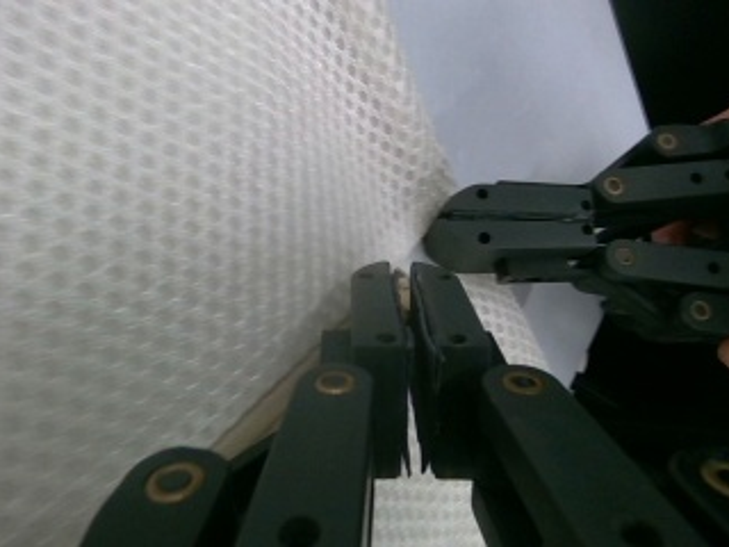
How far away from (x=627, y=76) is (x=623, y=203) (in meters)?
0.206

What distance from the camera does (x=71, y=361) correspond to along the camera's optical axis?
0.077m

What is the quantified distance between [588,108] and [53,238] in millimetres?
240

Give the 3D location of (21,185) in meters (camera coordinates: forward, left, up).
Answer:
(0.076, 0.054, 0.014)

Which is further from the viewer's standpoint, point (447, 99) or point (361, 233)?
point (447, 99)

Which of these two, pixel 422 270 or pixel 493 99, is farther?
pixel 493 99

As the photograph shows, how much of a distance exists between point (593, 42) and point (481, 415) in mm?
255

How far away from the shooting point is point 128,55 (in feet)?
0.290

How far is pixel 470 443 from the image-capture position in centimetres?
7.4

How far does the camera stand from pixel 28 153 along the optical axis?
3.03 inches

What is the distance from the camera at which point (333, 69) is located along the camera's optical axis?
118 millimetres

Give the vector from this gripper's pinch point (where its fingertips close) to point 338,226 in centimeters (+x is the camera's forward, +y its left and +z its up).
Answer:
(0.1, 1.4, 1.7)

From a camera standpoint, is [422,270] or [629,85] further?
[629,85]

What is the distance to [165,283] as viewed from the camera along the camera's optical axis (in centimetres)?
8.9

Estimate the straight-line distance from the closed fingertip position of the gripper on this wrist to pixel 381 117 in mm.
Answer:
48

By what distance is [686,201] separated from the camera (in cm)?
12.7

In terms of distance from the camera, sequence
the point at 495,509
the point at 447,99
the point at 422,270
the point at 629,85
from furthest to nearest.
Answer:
the point at 629,85, the point at 447,99, the point at 422,270, the point at 495,509

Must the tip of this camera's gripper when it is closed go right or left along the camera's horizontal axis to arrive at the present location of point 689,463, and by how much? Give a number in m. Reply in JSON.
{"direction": "right", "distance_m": 0.030}

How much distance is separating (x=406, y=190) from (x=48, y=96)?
3.21 inches

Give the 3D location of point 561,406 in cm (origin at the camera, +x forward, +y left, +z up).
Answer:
(6.2, -2.4, -1.7)

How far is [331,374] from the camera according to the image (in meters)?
0.068

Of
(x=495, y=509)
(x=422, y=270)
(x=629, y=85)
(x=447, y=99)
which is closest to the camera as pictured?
(x=495, y=509)

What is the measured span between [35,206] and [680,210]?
0.146 m

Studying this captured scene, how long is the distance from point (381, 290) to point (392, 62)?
0.066m

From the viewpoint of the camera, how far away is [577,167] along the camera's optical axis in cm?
22.5

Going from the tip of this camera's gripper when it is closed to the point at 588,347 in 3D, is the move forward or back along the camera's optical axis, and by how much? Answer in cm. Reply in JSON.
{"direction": "forward", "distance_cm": 10.5}

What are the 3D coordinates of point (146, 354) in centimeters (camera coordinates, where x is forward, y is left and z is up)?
(8.5, 3.8, -1.4)
